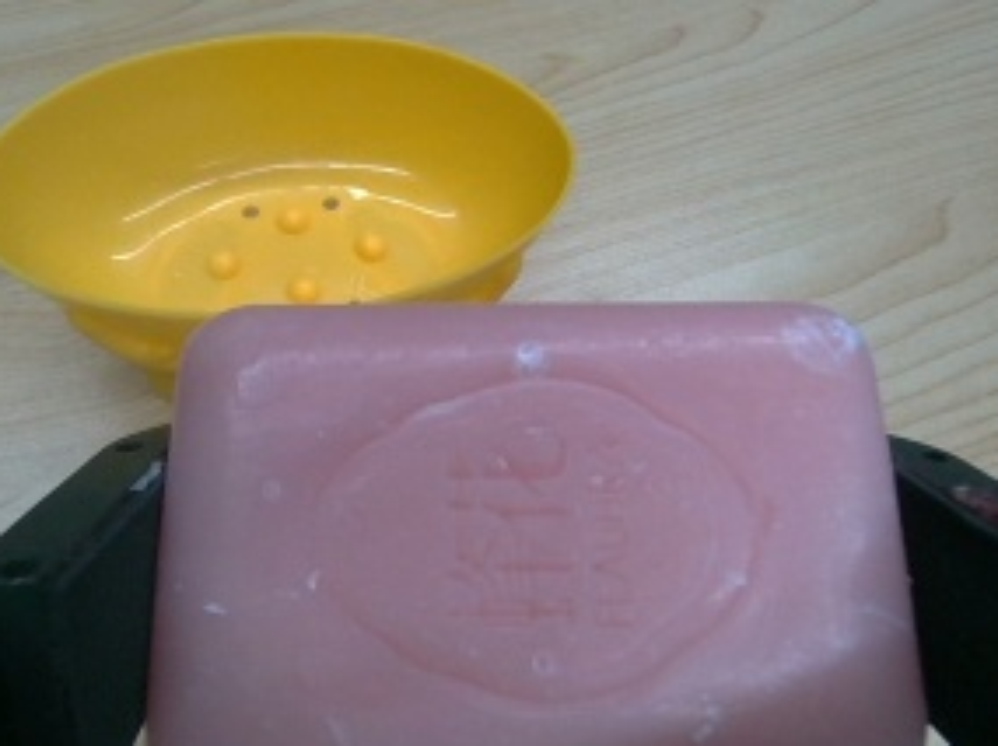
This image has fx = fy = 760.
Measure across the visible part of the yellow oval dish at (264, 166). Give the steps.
Physical size ≈ 12.2 cm
Opposite edges: (2, 265), (552, 113)
Size in the image = √((552 − 2)² + (265 − 113)²) = 571 px
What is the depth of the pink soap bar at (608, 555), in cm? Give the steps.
Physical size ≈ 7.3 cm
Opposite edges: (163, 562), (902, 551)
Size in the image = √((902 − 163)² + (562 − 551)²) = 739 px
Distance from the camera = focal length × physical size ÷ size in the image = 760 × 7.3 ÷ 739 = 7.5 cm
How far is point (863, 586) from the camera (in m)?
0.07
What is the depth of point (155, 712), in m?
0.07
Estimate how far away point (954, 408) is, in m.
0.22
